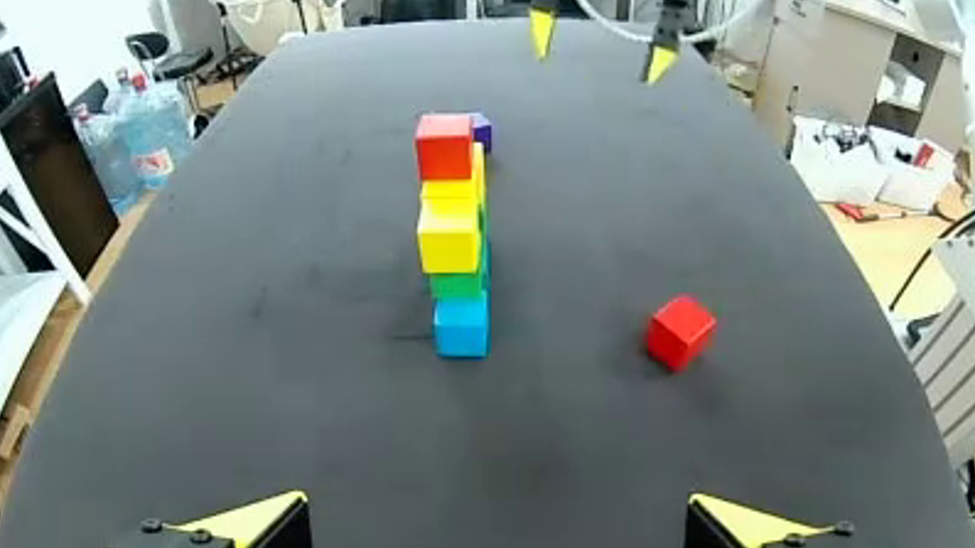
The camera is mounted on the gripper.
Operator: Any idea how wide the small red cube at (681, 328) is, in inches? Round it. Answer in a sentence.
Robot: Side to side, the width of the small red cube at (681, 328) is about 2 in.
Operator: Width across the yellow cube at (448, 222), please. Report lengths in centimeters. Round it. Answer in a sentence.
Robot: A gripper closing on the yellow cube at (448, 222) needs an opening of about 3 cm.
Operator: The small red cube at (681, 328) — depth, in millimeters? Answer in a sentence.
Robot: From where the picture was taken, the small red cube at (681, 328) is about 307 mm away.
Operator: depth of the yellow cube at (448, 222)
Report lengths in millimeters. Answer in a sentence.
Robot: Relative to the camera, the yellow cube at (448, 222) sits at a depth of 277 mm.
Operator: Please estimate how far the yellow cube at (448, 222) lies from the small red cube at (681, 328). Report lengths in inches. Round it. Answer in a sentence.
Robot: In the real scene, the yellow cube at (448, 222) and the small red cube at (681, 328) are separated by 6 in, point to point.
